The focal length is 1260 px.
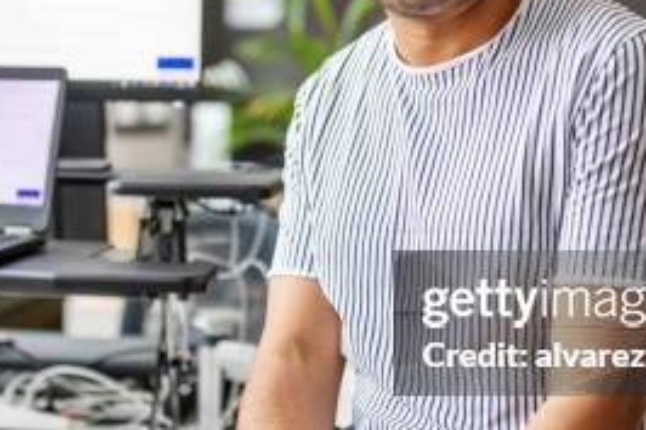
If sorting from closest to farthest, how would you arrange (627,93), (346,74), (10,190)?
(627,93)
(346,74)
(10,190)

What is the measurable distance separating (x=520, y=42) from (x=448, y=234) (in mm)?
219

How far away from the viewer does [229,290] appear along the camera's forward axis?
3.22m

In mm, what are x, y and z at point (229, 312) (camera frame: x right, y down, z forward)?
(-224, 232, 3012)

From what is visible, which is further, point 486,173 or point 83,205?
point 83,205

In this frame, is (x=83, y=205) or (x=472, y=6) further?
(x=83, y=205)

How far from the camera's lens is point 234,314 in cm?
295

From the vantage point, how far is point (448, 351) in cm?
133

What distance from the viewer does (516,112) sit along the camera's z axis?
1.30 metres

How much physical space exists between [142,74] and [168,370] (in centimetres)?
53

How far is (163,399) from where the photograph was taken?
211cm

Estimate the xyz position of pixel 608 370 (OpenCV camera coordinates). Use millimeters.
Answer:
(266, 145, 1197)

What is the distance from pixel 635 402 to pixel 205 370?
106 cm

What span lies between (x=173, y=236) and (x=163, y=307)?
114 mm

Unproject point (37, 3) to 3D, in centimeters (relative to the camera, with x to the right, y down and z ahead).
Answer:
(-51, -38, 219)

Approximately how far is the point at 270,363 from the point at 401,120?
1.04ft

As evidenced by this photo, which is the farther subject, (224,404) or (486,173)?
(224,404)

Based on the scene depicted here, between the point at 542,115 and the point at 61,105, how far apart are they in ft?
3.09

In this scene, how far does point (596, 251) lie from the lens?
1.21 metres

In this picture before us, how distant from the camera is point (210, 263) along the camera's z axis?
193 cm

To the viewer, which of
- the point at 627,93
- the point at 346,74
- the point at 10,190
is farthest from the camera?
the point at 10,190

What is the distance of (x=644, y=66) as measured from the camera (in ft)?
4.02

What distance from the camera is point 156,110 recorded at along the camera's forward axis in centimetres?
910
